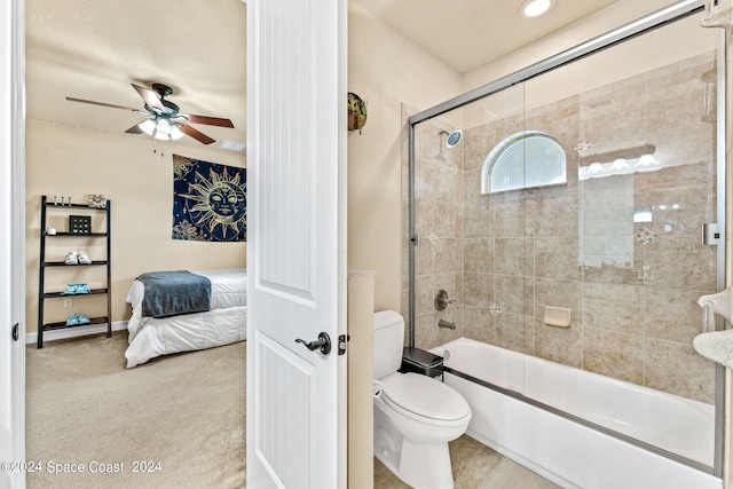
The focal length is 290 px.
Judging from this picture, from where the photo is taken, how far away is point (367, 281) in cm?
110

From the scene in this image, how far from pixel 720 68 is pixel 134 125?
409cm

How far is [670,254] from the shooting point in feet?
5.15

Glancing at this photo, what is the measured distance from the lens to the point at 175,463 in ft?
4.91

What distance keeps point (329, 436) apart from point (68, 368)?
276 cm

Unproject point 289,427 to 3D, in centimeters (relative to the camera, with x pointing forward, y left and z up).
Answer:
(104, 27, -65)

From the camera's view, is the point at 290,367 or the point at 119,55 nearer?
the point at 290,367

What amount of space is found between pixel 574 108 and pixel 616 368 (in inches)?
64.1

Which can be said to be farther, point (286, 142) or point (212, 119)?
point (212, 119)

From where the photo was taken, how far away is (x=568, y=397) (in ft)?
5.91

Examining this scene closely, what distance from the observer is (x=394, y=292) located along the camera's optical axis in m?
2.07

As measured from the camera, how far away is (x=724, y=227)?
1.11m

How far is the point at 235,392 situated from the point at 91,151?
2.79 metres

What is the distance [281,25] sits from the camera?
3.50 ft

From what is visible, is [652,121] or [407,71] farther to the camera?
[407,71]

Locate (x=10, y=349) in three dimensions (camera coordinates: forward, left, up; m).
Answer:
(0.91, 1.10, -0.33)

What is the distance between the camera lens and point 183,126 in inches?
106

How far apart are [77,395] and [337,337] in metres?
2.39

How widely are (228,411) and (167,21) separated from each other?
2.50m

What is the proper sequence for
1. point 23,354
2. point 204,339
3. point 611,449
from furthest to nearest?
point 204,339, point 611,449, point 23,354

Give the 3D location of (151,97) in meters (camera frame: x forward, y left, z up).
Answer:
(2.25, 1.65, 1.13)

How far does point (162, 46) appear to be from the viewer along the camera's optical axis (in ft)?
6.63

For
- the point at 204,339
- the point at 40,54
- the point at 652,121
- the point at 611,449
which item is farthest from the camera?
the point at 204,339
